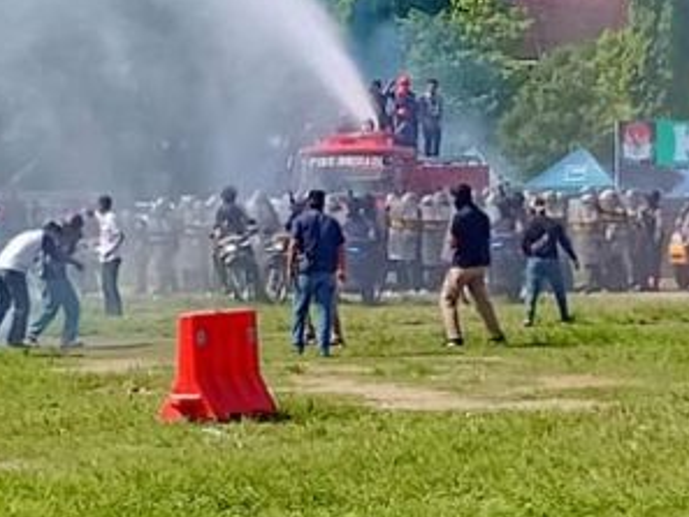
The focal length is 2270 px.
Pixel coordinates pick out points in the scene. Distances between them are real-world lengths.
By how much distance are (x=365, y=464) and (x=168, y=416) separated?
329 cm

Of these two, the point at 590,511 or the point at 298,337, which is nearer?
the point at 590,511

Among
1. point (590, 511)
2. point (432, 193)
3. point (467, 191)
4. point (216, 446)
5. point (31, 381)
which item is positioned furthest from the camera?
point (432, 193)

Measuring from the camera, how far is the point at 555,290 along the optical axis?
27.6 m

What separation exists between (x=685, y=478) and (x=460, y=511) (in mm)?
1718

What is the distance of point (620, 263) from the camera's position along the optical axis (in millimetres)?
38027

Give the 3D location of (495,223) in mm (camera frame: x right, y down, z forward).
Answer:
(2338, -542, 35485)

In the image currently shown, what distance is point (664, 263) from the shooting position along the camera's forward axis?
131ft

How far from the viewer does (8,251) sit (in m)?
25.4

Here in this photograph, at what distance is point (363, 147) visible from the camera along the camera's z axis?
36915 millimetres

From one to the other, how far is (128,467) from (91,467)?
0.82 ft

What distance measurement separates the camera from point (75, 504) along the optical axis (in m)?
12.3

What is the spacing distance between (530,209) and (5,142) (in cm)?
2847

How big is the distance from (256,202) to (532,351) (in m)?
14.1

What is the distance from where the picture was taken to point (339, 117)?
130 ft

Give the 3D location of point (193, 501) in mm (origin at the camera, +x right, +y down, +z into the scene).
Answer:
(-821, 1326, 12378)

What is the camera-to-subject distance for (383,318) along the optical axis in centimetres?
2964

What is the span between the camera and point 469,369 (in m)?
21.2

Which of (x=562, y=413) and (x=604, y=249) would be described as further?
(x=604, y=249)

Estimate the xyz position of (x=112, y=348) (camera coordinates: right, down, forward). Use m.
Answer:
(-2.58, 1.01, 25.25)

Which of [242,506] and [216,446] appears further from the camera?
[216,446]

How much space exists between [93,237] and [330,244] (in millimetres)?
12758

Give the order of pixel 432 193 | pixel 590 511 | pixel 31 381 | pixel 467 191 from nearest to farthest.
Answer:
pixel 590 511, pixel 31 381, pixel 467 191, pixel 432 193
